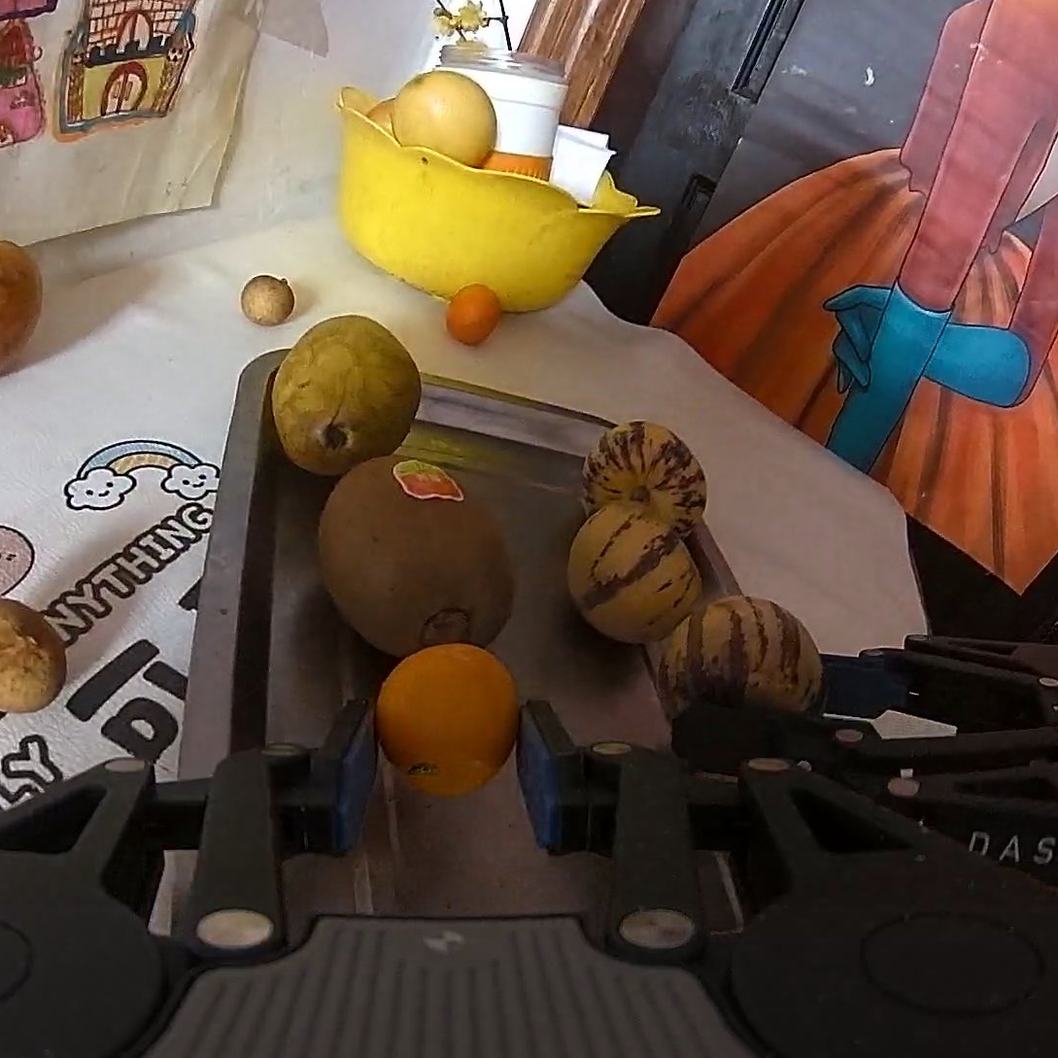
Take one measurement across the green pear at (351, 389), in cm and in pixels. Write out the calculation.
Real size ≈ 5.5 cm
Edges: (273, 424), (414, 362)
Apparent size = √((414 - 273)² + (424 - 362)²) = 154 px
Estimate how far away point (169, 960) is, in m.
0.054
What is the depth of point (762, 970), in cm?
5.1
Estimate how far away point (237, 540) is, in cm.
20.4
